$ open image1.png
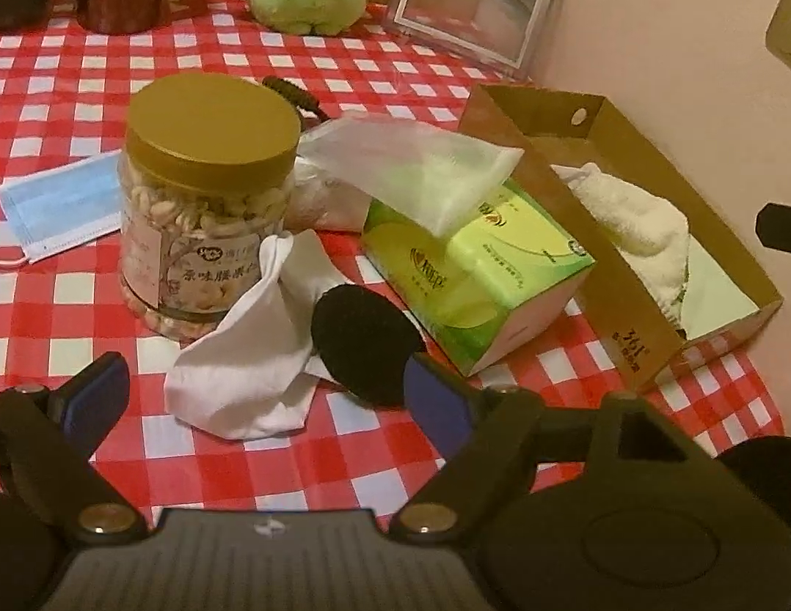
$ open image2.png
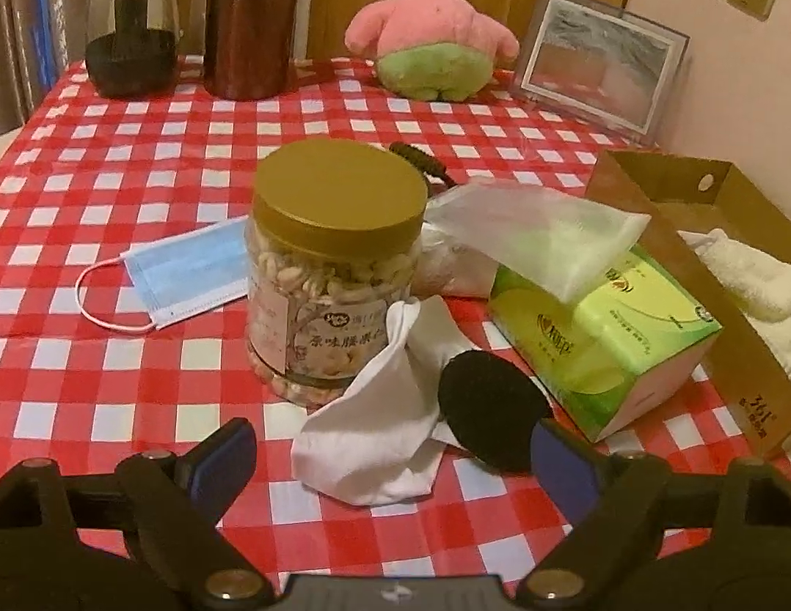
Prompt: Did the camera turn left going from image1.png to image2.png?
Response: yes

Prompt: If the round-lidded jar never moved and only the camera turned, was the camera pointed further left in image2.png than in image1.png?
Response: yes

